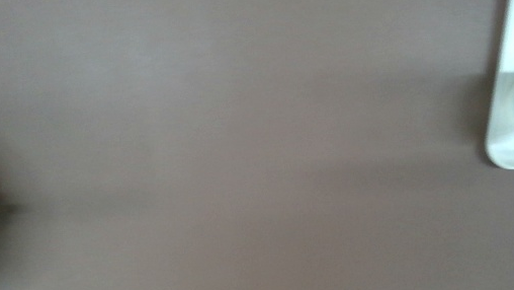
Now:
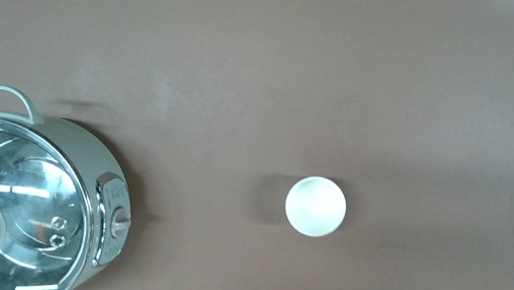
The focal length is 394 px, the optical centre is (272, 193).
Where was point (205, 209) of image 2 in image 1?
[73, 188]
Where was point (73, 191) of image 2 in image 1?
out of view
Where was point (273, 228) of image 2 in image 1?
[161, 200]
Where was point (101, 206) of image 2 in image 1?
out of view
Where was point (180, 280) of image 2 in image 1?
[68, 275]
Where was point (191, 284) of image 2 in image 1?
[82, 278]
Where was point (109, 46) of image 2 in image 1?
out of view
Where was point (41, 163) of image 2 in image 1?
out of view
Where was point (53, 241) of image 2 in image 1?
out of view
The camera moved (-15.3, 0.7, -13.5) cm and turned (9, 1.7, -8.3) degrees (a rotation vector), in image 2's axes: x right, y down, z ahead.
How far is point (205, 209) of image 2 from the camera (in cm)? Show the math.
In image 1: (73, 188)
Lens distortion: small
With the camera's turn undone = (73, 188) rotated by (-9, -1.7, 8.3) degrees = (56, 220)
Disparity in x = 56 - 205 = -149 px
Pixels from centre = 56 - 272 = -216 px
Depth = (focal length * move right - pixels from centre * move ahead) / disparity = (394 * (-15.3) - (-216) * (-13.5)) / (-149) = (-6028.2 - 2916) / (-149) = -8944.2 / (-149) = 60.0 cm
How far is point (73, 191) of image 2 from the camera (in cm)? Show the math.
In image 1: out of view, so can't triangulate
Estimated depth ≈ 49.9 cm
